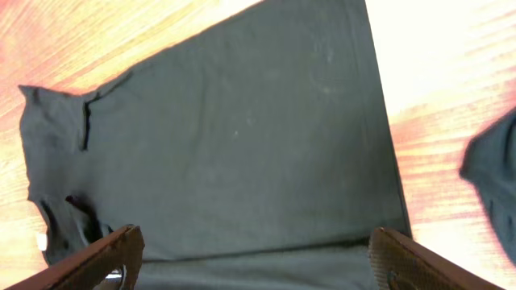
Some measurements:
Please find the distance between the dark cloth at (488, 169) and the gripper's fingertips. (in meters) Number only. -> 0.223
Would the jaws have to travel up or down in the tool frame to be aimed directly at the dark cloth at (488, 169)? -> down
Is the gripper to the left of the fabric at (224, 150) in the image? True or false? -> false
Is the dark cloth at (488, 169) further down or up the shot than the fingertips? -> up
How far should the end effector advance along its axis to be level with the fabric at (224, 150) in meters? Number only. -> 0.218
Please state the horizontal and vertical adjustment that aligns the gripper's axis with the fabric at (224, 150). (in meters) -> 0.040 to the left; 0.070 down
